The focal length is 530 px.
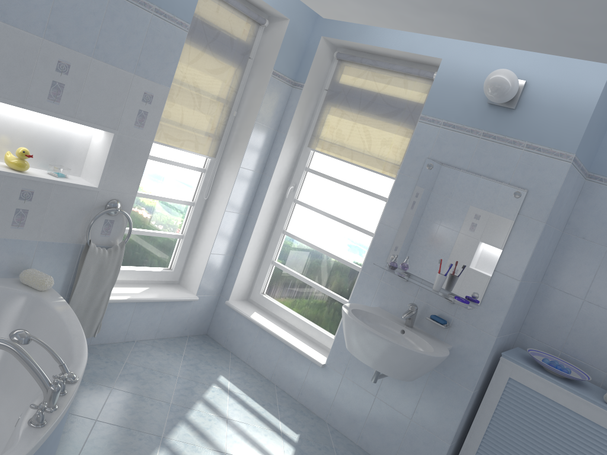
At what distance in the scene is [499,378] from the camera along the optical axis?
2.91 meters

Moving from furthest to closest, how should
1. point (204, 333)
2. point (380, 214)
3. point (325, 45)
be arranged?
1. point (204, 333)
2. point (325, 45)
3. point (380, 214)

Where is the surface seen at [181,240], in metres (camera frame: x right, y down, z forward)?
(-0.89, 0.10, 3.84)

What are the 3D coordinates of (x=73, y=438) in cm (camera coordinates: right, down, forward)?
(-106, 97, 241)

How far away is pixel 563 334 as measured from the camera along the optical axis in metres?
3.12

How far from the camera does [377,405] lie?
3214 mm

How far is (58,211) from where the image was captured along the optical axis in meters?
2.83

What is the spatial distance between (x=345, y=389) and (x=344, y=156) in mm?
1586

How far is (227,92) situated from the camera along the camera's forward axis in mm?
3627

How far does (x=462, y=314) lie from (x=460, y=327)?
70mm

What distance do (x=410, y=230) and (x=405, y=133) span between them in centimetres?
71

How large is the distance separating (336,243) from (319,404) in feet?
3.62

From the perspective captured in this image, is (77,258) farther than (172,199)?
No

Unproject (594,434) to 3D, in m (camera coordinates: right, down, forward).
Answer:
(1.46, 1.04, 2.63)

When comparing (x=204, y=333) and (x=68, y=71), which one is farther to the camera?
(x=204, y=333)

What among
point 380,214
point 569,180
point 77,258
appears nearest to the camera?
point 569,180

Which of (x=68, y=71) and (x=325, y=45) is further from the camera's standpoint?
(x=325, y=45)

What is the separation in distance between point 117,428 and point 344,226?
1928 mm

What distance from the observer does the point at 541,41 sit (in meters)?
2.33

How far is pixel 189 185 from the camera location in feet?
12.2

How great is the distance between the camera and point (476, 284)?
9.63 feet

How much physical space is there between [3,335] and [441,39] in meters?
2.93

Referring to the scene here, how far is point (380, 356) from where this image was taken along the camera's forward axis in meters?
2.71
